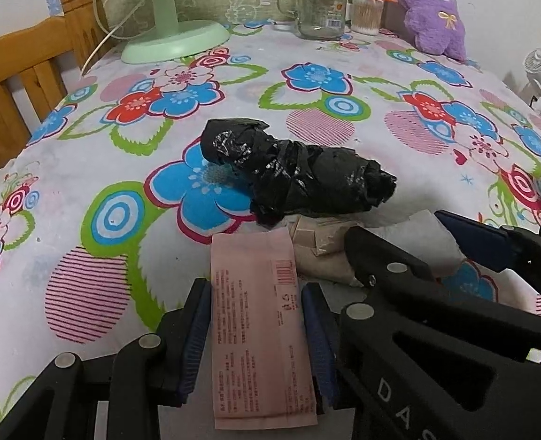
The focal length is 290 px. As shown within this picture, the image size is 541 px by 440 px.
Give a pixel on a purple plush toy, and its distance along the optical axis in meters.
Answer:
(435, 10), 0.344 meters

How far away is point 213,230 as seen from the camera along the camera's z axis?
0.157 m

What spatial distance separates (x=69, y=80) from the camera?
0.463 m

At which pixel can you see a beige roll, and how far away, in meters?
[320,249], 0.131 meters

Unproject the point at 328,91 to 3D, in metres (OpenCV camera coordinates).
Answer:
(0.059, -0.125, 0.260)

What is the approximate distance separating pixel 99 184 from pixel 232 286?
13.2cm

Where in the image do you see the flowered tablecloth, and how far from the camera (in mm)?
(73,186), 179 mm

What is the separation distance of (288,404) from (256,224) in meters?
0.095

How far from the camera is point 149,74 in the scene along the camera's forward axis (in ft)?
0.989

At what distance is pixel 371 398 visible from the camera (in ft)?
0.180

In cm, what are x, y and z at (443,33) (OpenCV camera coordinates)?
(30.7, -31.9, 35.8)

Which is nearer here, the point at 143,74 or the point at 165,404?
the point at 165,404

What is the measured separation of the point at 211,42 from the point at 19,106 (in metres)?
0.531

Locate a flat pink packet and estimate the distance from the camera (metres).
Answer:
(261,322), 0.113 metres

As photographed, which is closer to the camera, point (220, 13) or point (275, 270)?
point (275, 270)

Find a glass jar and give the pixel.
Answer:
(320, 0)

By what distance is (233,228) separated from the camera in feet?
0.515

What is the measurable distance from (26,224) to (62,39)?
0.464m

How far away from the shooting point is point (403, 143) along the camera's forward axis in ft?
0.687

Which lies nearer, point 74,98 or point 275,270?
point 275,270

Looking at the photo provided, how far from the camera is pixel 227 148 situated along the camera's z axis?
5.46 inches

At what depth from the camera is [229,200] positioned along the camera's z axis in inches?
6.69
